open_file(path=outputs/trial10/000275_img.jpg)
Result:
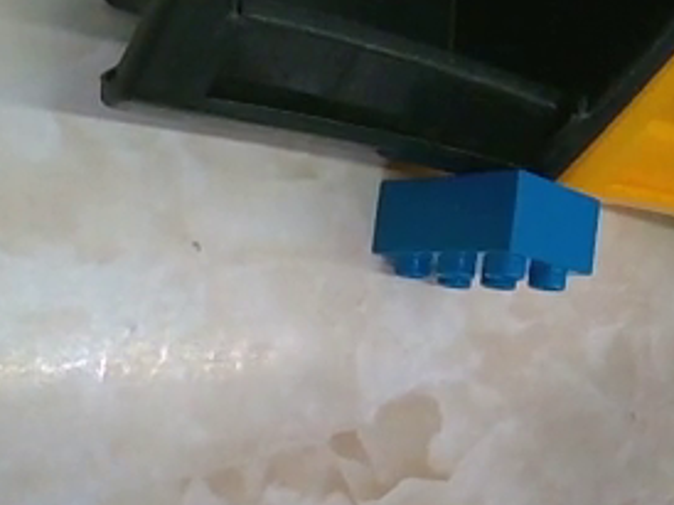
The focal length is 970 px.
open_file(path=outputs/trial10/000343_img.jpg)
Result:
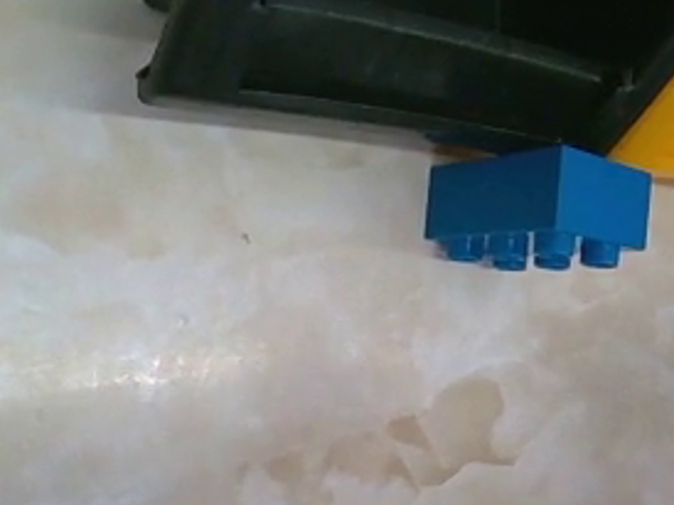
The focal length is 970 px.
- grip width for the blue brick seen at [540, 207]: 2.6 cm
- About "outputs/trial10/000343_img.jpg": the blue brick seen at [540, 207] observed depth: 22.1 cm
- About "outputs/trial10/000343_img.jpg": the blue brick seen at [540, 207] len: 5.6 cm
